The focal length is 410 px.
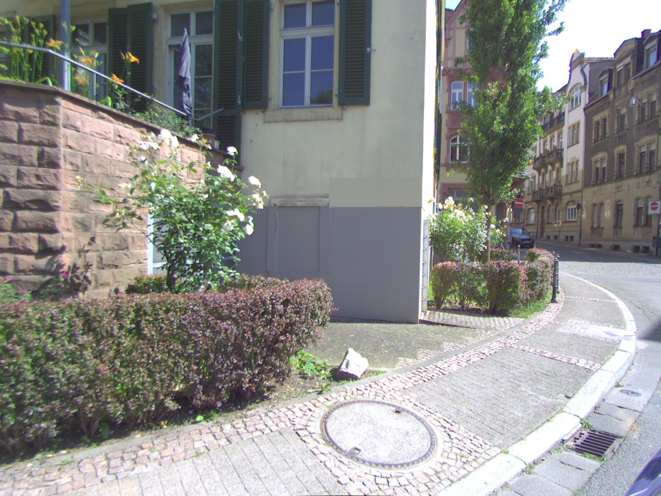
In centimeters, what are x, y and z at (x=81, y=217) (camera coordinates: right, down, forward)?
(-230, -28, 389)

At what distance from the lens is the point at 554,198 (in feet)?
134

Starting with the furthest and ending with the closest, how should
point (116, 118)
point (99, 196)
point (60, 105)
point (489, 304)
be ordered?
1. point (489, 304)
2. point (116, 118)
3. point (60, 105)
4. point (99, 196)

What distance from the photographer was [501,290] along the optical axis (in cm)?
687

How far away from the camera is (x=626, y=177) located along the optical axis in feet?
95.1

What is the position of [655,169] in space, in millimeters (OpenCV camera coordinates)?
(21307, -4947, 26021)

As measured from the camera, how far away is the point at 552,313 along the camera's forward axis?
7053 millimetres

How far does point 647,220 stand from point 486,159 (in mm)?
22530

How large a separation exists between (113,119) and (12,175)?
1098 mm

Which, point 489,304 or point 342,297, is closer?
point 342,297

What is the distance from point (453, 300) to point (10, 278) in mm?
6162

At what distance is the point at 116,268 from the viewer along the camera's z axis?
4.35m

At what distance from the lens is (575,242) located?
36.3 metres

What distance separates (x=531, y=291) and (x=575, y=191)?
35.4m

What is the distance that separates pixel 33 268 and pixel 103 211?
722 millimetres

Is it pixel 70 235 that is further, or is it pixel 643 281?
pixel 643 281

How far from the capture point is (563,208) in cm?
3896

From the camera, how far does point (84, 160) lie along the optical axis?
3.95 metres

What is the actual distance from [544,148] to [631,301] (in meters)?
39.9

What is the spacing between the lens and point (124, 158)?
446 cm

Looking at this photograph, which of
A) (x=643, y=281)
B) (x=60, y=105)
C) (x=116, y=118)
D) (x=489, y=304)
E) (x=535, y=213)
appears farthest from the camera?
(x=535, y=213)

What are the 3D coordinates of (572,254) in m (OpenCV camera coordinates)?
(15.46, 0.39, 25.53)

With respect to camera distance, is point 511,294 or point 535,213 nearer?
point 511,294
